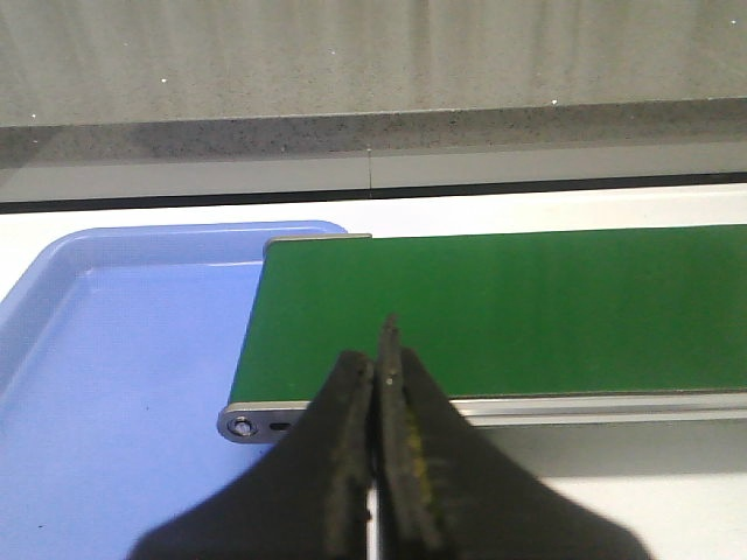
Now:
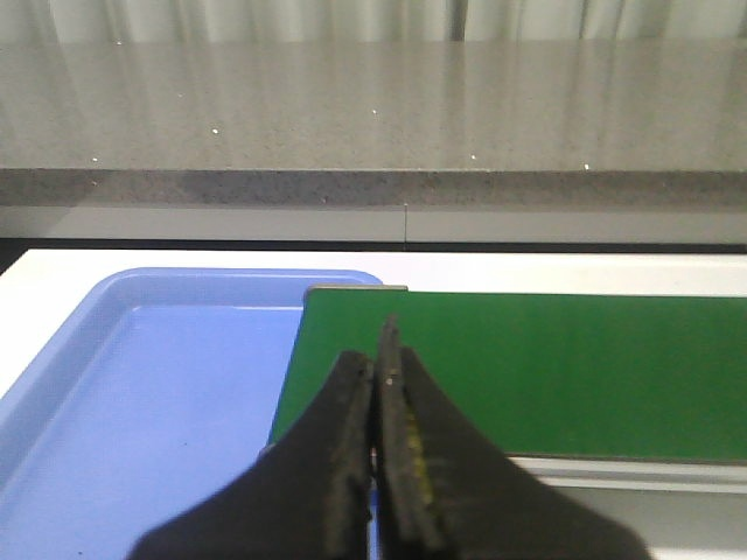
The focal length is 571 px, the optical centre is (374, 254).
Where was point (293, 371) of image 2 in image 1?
[254, 327]
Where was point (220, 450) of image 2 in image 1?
[184, 412]
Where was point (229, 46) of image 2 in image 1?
out of view
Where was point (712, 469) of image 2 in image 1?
[683, 401]
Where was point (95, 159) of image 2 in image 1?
[34, 115]
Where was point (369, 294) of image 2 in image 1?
[333, 244]
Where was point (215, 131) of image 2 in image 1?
[164, 80]
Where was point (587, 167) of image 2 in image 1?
[555, 102]
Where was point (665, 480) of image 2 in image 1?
[636, 413]
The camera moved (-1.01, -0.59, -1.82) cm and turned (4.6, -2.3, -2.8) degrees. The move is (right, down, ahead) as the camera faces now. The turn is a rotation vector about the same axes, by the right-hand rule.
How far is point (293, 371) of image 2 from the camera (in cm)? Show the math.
In image 1: (254, 327)
Lens distortion: small
With the camera's turn undone = (254, 327) rotated by (-4.6, 2.3, 2.8) degrees = (272, 368)
Shift in x = 272 - 293 = -21 px
Pixels from centre = 272 - 374 = -102 px
Depth = (focal length * move right - pixels from centre * move ahead) / shift = (571 * (-1.01) - (-102) * (-1.82)) / (-21) = (-576.71 - 185.64) / (-21) = -762.35 / (-21) = 36.3 cm
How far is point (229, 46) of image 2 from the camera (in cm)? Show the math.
In image 1: out of view, so can't triangulate
Depth by eye: about 107.9 cm
